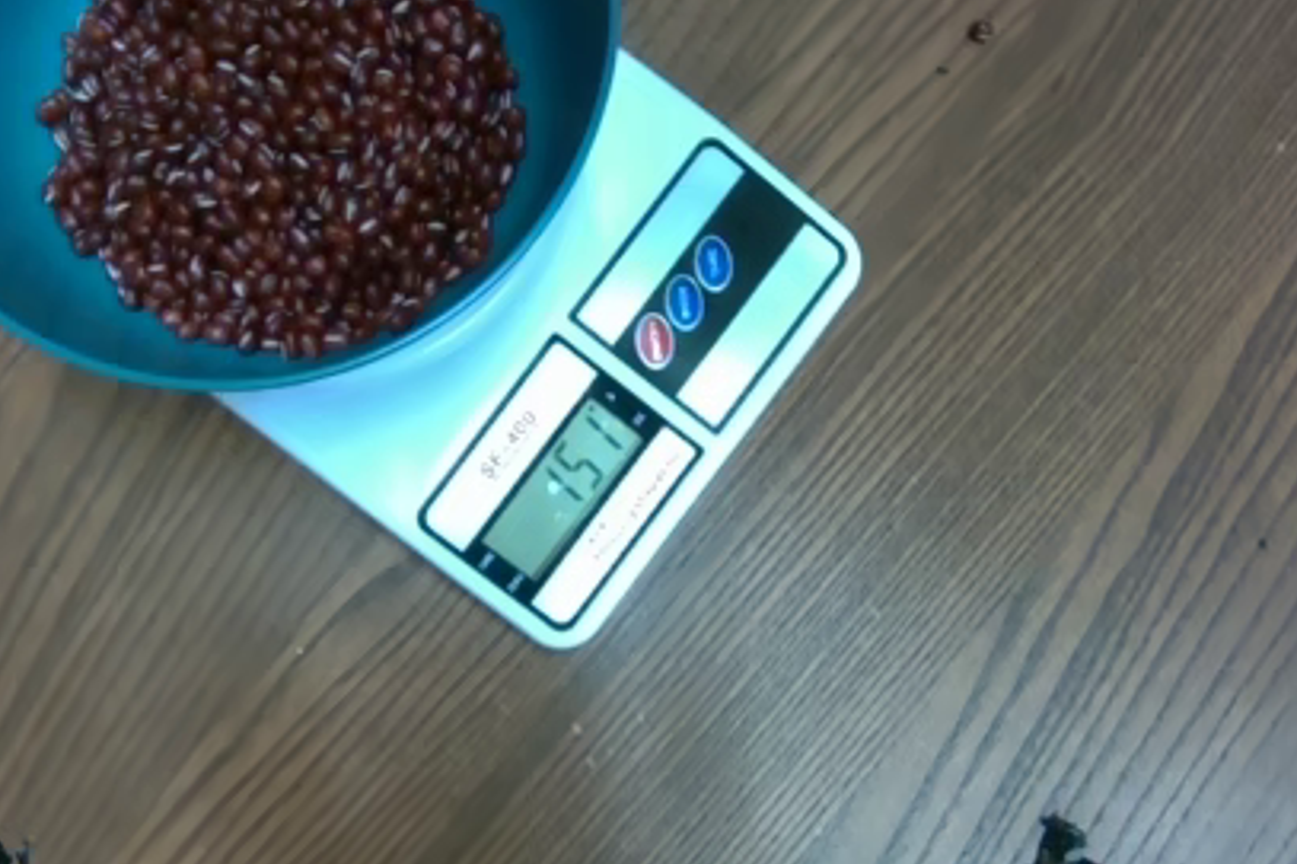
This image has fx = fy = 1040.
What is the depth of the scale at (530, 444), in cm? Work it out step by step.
Actual size ≈ 15.2 cm
Opposite edges: (395, 535), (712, 119)
Size in pixels = √((712 - 395)² + (535 - 119)²) = 523 px
Distance = focal length × actual size / size in pixels = 1040 × 15.2 / 523 = 30.2 cm
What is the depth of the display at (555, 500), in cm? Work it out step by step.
Actual size ≈ 5.2 cm
Opposite edges: (509, 563), (615, 420)
Size in pixels = √((615 - 509)² + (563 - 420)²) = 178 px
Distance = focal length × actual size / size in pixels = 1040 × 5.2 / 178 = 30.4 cm
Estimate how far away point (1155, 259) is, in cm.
32.2
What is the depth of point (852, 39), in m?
0.32
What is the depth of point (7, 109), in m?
0.26
